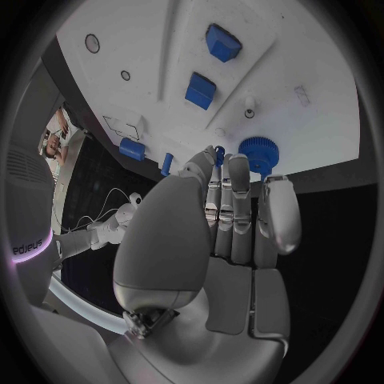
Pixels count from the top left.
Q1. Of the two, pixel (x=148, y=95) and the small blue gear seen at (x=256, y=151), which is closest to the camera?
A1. That's pixel (x=148, y=95).

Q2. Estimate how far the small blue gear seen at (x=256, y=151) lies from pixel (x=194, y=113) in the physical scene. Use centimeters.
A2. I'd say 8.9 centimeters.

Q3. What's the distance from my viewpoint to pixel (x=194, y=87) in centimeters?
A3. Somewhere near 7.0 centimeters.

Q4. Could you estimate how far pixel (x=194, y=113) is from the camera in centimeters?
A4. Somewhere near 11.2 centimeters.

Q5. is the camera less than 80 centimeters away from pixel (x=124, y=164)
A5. yes

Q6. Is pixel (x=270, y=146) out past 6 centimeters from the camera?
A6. yes

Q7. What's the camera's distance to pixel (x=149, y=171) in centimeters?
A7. 47.7 centimeters, roughly.

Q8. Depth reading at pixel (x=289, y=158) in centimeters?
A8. 12.2 centimeters.

